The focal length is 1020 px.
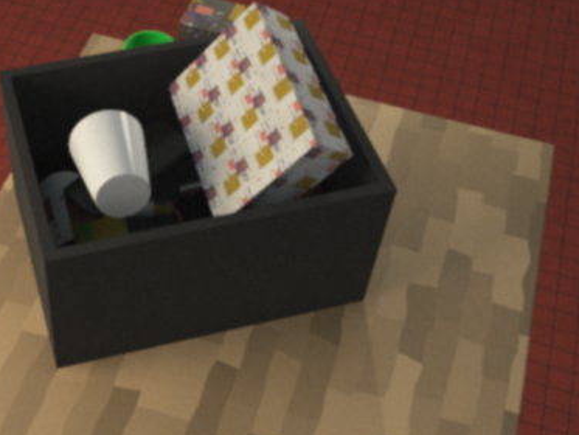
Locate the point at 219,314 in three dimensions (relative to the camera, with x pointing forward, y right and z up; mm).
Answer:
(1244, -85, -118)

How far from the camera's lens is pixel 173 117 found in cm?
137.0

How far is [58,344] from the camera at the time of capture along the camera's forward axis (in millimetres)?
1174

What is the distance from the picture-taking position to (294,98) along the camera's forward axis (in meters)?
1.130

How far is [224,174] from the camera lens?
118.2cm

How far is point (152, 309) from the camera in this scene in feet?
3.892

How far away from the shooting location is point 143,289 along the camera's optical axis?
1148mm

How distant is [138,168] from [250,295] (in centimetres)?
22.1

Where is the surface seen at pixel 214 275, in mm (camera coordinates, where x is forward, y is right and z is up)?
(1175, -85, -67)

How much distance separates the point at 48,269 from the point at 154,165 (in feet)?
0.726

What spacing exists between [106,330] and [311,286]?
25.7 centimetres

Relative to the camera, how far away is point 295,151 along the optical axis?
1.115 m

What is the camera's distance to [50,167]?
1.359 meters

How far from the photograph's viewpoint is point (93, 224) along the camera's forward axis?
120.2 cm

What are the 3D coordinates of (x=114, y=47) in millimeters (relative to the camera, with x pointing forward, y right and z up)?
(1583, -275, 268)

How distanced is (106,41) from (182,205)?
0.365m
